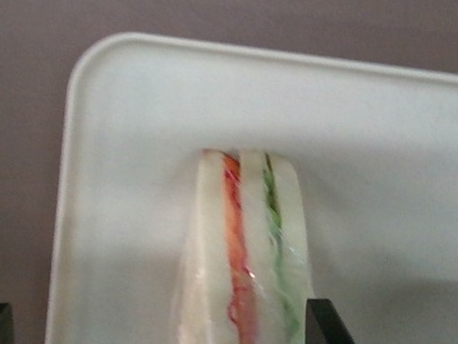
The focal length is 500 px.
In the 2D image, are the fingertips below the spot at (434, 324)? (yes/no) No
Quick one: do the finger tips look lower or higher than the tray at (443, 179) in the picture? Lower
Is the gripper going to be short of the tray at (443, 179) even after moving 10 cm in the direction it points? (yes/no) No
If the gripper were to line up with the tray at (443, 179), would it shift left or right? Right
